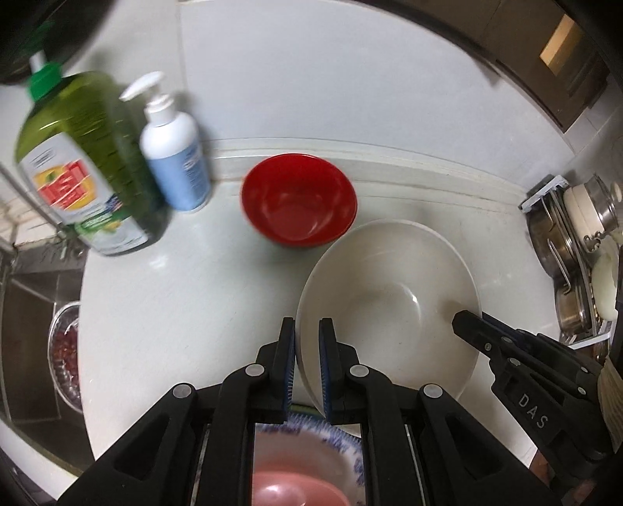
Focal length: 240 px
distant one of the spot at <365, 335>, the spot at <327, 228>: The spot at <327, 228>.
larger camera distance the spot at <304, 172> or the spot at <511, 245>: The spot at <511, 245>.
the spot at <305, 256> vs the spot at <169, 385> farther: The spot at <305, 256>.
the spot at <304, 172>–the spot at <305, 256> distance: 10.0 centimeters.
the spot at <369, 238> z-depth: 14.9 centimeters.
